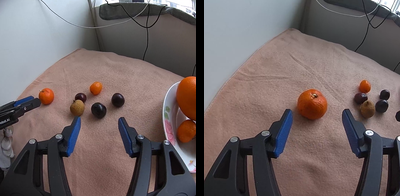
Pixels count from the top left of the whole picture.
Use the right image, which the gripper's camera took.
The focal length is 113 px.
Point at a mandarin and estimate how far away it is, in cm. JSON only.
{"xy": [312, 103], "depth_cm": 13.3}
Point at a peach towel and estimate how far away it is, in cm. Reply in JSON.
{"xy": [265, 79], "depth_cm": 16.8}
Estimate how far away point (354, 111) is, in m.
0.179
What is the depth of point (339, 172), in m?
0.102
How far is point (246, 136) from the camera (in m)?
0.102
